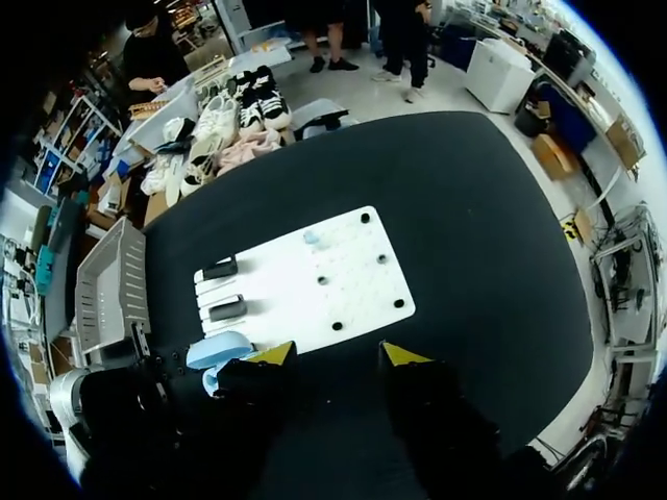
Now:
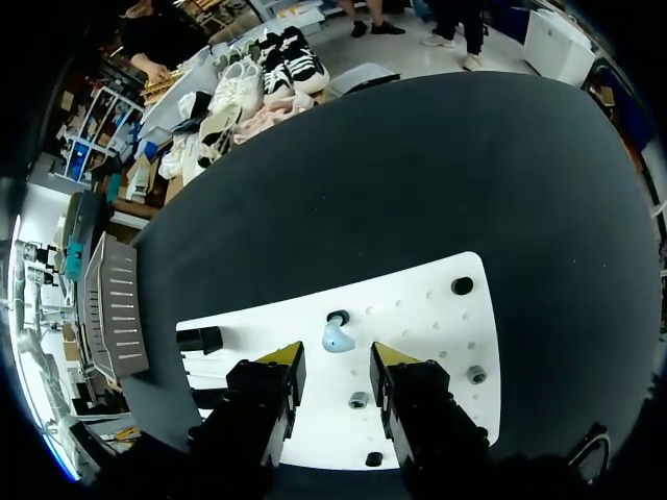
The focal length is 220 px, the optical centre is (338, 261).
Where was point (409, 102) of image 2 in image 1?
[342, 142]
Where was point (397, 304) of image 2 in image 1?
[336, 230]
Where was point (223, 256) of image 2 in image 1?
[237, 224]
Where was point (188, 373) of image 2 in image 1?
[200, 309]
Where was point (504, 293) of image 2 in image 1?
[391, 224]
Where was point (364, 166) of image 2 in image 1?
[318, 175]
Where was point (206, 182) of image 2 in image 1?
[220, 184]
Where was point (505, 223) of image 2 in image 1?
[389, 194]
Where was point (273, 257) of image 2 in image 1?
[271, 220]
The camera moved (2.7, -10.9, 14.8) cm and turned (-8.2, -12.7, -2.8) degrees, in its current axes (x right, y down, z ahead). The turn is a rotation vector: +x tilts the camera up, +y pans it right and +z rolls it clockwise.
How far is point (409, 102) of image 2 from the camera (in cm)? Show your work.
In image 1: (342, 142)
Lens distortion: too large to triangulate
Depth ≈ 15.6 cm
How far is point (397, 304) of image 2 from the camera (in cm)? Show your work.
In image 1: (336, 230)
Lens distortion: small
Corrected for the turn = (336, 230) rotated by (8.2, 12.7, 2.8) degrees = (389, 197)
Disparity in y = 197 − 304 = -107 px
Pixels from centre = 197 − 261 = -64 px
Depth = (focal length × move down − pixels from centre × move ahead) ÷ disparity = (220 × (-10.9) − (-64) × 14.8) ÷ (-107) = (-2398 − (-947.2)) ÷ (-107) = -1450.8 ÷ (-107) = 13.6 cm
